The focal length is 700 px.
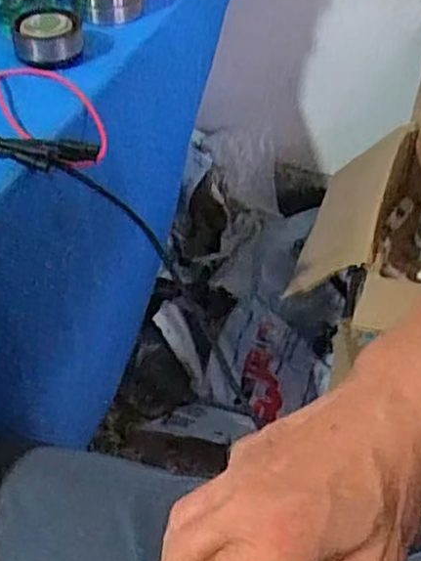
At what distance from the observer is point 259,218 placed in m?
1.09

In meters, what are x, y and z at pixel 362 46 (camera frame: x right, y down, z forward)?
(0.208, -0.322, 1.005)

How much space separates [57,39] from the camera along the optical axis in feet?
2.18

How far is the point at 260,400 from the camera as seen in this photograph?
1.08 meters

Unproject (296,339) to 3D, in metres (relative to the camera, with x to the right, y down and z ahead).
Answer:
(0.126, 0.089, 1.059)

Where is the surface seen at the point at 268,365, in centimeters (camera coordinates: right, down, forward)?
(8.6, 13.0, 107.9)

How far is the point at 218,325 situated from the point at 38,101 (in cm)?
58.0

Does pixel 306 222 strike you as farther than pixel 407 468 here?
Yes

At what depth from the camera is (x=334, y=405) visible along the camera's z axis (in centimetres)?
33.0

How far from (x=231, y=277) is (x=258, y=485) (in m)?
0.80

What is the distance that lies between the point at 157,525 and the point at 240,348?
656mm

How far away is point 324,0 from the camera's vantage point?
963 mm

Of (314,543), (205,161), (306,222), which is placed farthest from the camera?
(306,222)

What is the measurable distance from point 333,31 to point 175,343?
50.2 centimetres

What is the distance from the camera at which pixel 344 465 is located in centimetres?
30.5

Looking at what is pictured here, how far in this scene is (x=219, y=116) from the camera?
41.87 inches

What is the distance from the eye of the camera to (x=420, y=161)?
97.0cm

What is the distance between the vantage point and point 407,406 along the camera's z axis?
31.6 cm

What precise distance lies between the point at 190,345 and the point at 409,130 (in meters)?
0.44

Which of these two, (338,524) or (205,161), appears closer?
(338,524)

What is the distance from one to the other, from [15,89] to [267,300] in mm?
596

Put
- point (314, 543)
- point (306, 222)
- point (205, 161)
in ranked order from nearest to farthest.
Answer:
point (314, 543) → point (205, 161) → point (306, 222)
